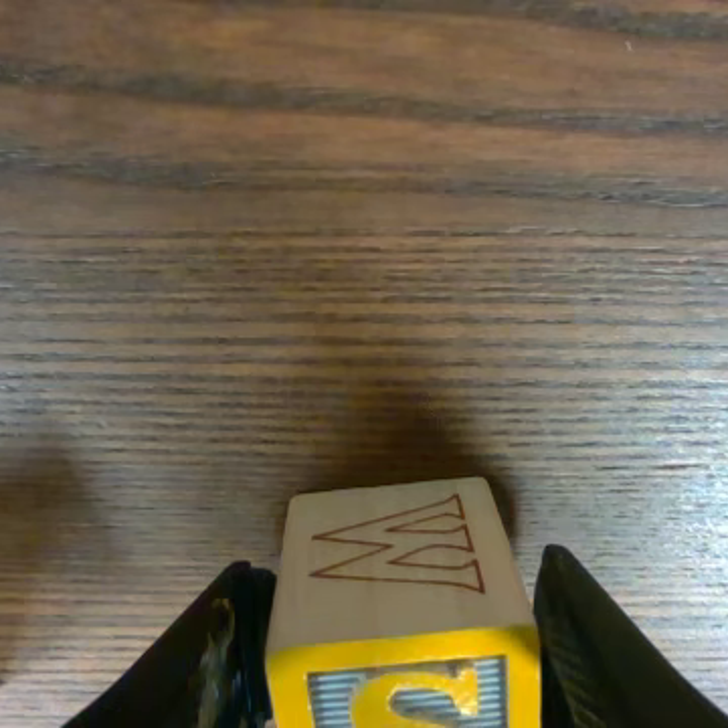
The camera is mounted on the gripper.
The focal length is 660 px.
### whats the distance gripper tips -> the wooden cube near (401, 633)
about 2.3 cm

